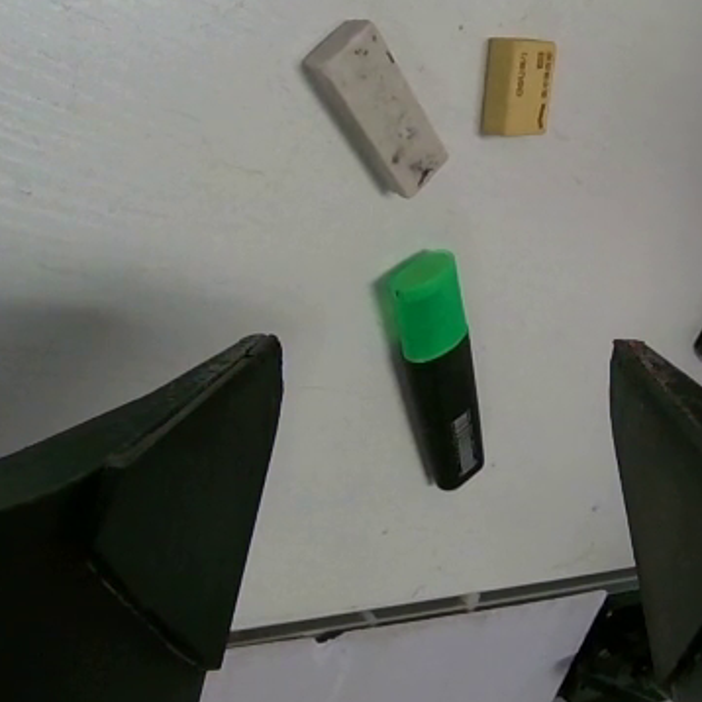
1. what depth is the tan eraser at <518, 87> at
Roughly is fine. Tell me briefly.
The tan eraser at <518, 87> is at a depth of 262 millimetres.
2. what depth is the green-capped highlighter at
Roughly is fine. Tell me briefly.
The green-capped highlighter is at a depth of 273 millimetres.
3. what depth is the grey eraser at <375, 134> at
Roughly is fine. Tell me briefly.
The grey eraser at <375, 134> is at a depth of 227 millimetres.
